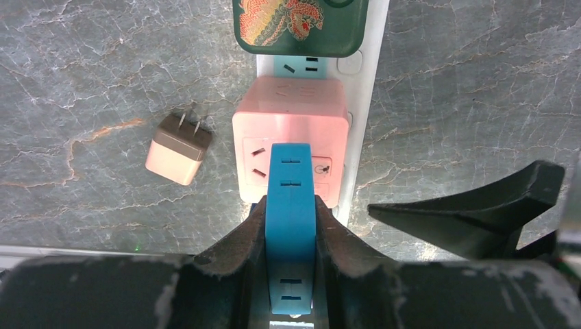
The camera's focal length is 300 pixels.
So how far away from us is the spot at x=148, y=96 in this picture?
24 centimeters.
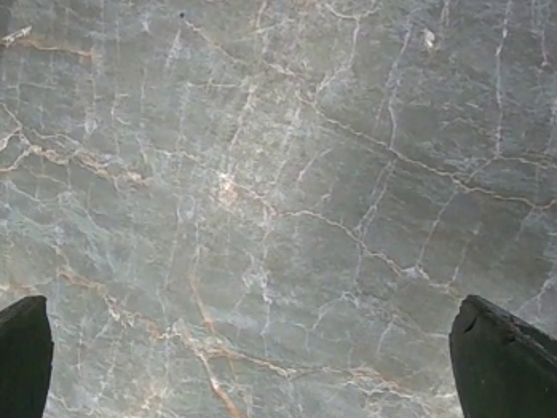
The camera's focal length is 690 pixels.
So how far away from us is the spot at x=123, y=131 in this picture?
24 centimeters.
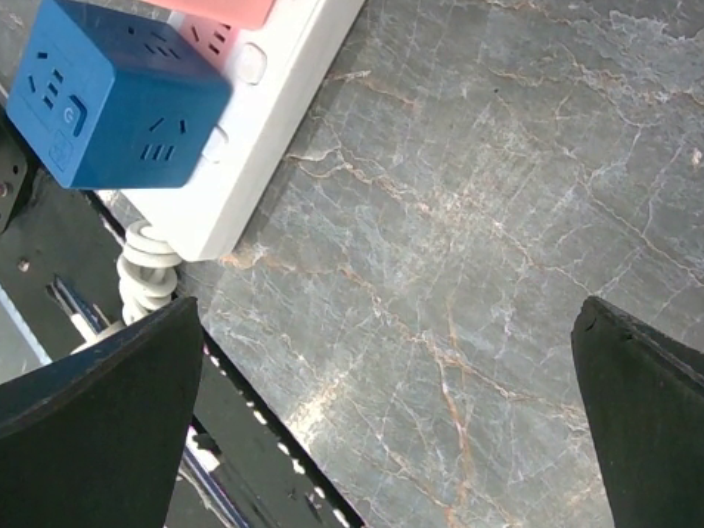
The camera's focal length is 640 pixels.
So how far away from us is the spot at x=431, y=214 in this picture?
27 centimeters.
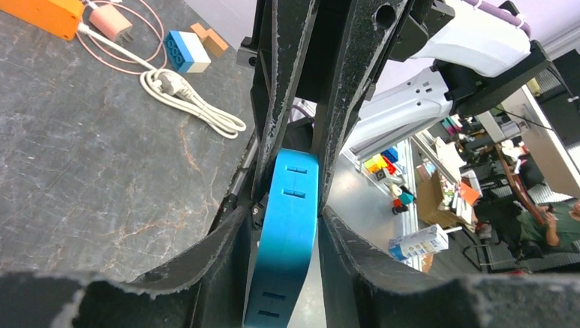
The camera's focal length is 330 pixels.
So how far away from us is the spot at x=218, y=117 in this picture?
56 centimeters.
